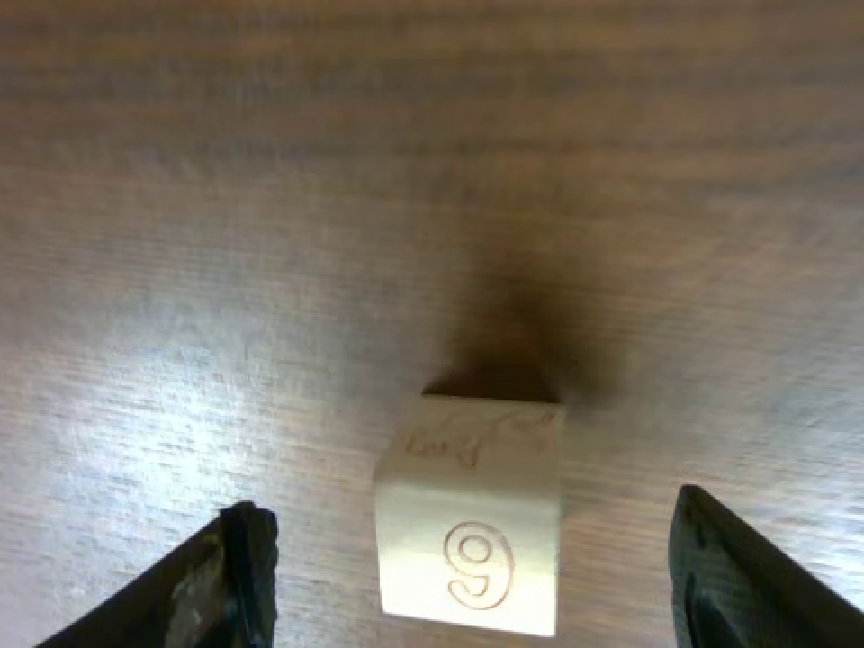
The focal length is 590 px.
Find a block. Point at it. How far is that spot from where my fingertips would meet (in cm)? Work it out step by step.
Where the fingertips would meet: at (446, 532), depth ≈ 9.5 cm
Block: at (470, 503), depth ≈ 8.6 cm
Ahead = object depth - fingertip depth = 8.6 - 9.5 = -0.9 cm
Right of the fingertips ≈ 0.4 cm
Down from the fingertips ≈ -0.7 cm
Distance = sqrt(ahead^2 + right^2 + down^2) = sqrt((-0.9)^2 + 0.4^2 + (-0.7)^2) = 1.2 cm
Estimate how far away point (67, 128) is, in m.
0.12
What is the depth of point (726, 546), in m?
0.07
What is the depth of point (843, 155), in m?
0.09
